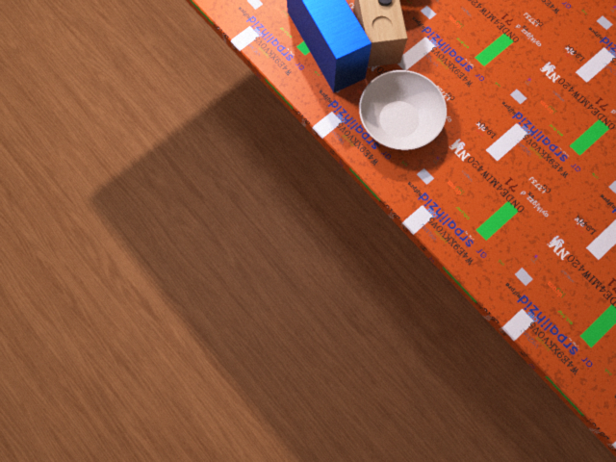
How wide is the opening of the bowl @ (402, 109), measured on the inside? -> Approximately 12.1cm
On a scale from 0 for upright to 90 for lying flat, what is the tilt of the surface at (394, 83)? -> Approximately 44°
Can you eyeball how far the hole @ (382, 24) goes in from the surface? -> Approximately 0.3cm
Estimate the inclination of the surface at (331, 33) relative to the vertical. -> Approximately 90°
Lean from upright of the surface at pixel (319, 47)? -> Approximately 0°
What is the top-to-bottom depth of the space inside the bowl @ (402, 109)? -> Approximately 3.2cm
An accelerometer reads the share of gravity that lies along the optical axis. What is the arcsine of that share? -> Approximately 75°
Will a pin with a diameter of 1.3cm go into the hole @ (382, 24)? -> Yes
